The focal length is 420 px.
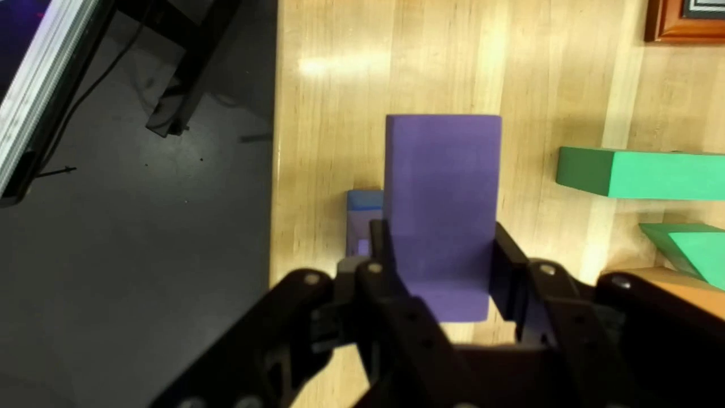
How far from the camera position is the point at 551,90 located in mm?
391

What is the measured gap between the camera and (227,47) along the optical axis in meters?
1.284

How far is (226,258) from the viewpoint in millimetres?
1392

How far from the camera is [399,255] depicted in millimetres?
154

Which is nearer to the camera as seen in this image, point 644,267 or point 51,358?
point 644,267

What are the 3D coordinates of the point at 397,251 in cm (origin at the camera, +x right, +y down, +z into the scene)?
(1.3, 1.8, 15.4)

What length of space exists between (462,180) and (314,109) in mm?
249

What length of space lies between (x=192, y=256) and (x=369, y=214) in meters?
1.225

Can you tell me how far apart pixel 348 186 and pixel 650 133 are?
0.995ft

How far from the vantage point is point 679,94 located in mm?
406

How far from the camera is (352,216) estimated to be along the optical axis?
310mm

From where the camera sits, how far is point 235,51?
1289 millimetres

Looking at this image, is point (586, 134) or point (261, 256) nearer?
point (586, 134)

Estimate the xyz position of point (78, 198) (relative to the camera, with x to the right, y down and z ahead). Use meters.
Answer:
(-0.888, -0.017, 1.298)

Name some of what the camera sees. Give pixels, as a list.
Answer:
- stacked purple block (358, 229)

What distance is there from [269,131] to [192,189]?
31.0 centimetres

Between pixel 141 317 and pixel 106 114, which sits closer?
pixel 106 114

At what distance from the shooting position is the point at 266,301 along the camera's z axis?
10.7cm
